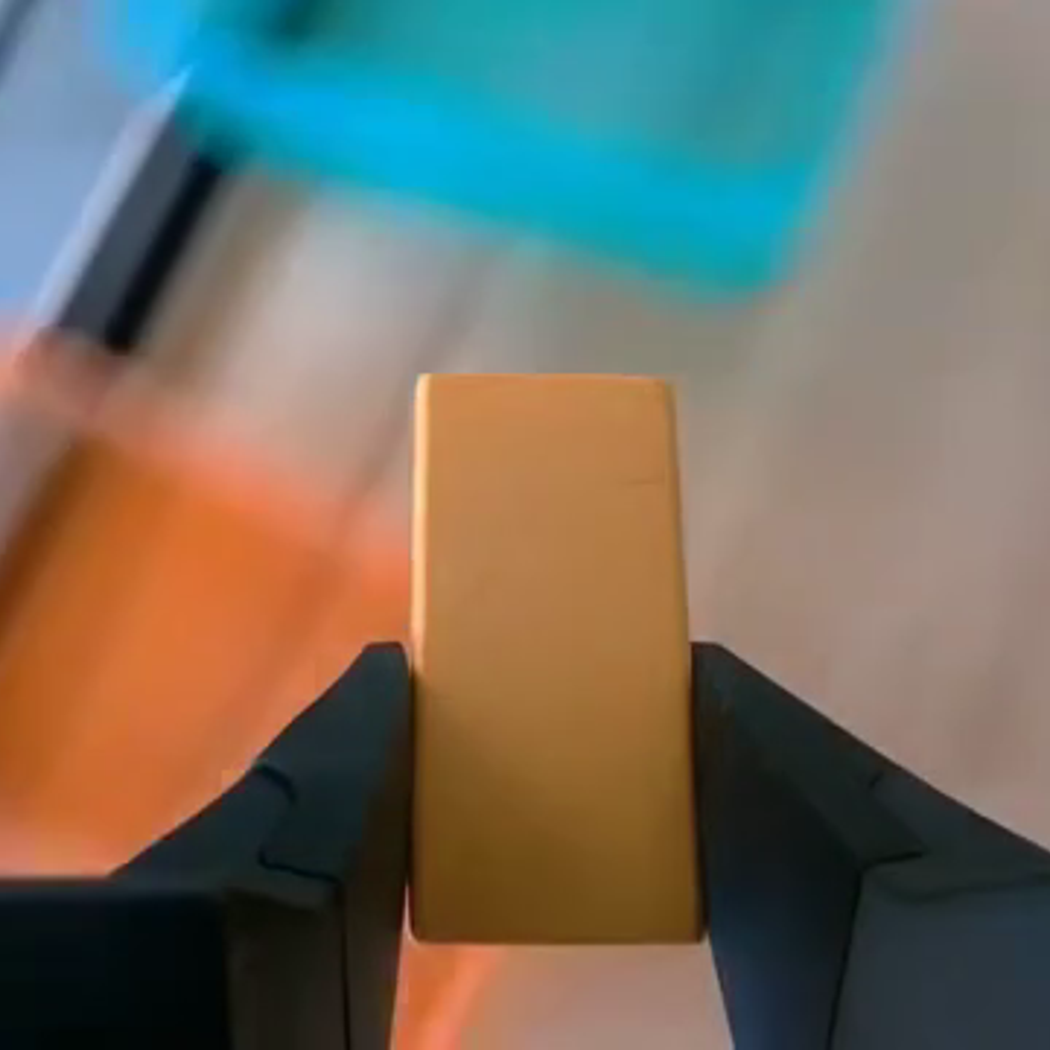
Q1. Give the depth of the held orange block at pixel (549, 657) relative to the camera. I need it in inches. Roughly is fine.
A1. 4in or so.

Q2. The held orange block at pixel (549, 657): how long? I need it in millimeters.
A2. 56mm.

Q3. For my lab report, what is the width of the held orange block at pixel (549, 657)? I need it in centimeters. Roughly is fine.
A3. Looks like 3cm.

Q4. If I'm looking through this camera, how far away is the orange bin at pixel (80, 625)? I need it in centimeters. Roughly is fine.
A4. I'd estimate 28cm.

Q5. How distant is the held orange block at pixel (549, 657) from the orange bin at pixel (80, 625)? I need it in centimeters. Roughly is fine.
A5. Roughly 22cm.

